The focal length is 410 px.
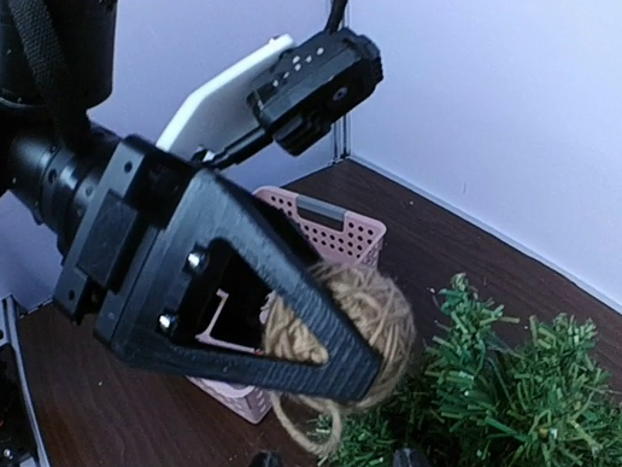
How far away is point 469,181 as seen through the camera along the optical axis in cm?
66.3

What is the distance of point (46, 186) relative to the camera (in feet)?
0.501

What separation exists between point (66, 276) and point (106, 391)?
0.398 meters

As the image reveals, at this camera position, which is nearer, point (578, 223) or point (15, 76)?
point (15, 76)

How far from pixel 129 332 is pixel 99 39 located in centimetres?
11.6

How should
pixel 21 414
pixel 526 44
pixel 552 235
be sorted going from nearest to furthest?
1. pixel 21 414
2. pixel 526 44
3. pixel 552 235

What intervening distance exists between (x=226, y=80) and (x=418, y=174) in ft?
2.156

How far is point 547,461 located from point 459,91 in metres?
0.612

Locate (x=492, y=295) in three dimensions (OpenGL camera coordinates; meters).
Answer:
(0.249, -0.083, -0.521)

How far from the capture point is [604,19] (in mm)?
370

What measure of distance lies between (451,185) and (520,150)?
0.162m

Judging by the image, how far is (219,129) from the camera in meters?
0.154

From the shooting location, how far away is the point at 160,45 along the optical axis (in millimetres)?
557

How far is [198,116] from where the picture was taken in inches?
5.70

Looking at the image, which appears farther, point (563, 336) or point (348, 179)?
point (348, 179)

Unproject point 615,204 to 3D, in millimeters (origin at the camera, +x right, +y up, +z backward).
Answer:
(422, 45, -458)

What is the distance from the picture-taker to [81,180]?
14.7 cm

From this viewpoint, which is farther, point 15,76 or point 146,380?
point 146,380

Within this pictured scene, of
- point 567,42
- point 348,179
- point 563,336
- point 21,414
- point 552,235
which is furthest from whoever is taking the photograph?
point 348,179

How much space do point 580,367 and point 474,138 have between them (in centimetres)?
56.0

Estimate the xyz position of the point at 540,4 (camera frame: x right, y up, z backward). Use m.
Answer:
(0.304, 0.314, -0.432)

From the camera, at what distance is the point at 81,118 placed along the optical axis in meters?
0.148

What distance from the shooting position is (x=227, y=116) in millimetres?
152
